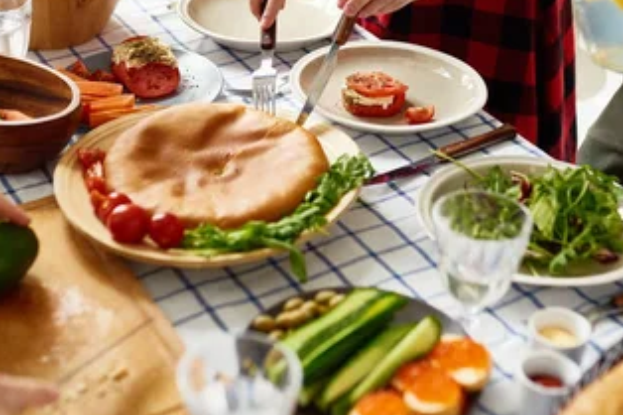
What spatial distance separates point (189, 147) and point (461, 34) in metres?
0.73

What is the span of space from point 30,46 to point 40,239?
58 cm

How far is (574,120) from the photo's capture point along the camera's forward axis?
2.32 metres

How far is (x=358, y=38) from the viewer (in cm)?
192

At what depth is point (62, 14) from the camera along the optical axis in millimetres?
1834

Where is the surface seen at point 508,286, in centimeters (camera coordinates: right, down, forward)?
(22, 9, 130)

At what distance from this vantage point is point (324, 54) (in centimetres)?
179

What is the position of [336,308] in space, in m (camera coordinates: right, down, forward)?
(0.03, 0.11, 1.22)

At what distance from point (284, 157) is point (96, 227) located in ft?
0.87

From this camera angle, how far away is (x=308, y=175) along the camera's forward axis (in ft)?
4.78

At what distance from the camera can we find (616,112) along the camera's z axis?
189cm

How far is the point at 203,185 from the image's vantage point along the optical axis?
4.78 feet

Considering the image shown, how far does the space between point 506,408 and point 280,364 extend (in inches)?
10.5

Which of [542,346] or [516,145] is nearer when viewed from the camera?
[542,346]

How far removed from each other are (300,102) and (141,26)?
0.42 m

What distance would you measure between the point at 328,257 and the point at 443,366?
28 centimetres

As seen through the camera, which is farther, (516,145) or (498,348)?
(516,145)

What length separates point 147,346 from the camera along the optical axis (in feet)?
4.00

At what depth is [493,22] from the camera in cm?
205

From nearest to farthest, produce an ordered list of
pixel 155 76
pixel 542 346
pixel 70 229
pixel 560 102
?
pixel 542 346 < pixel 70 229 < pixel 155 76 < pixel 560 102

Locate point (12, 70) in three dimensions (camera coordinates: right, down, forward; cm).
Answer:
(-42, -19, 162)

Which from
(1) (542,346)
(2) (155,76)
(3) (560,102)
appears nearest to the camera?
(1) (542,346)

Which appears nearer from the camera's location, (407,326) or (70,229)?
(407,326)
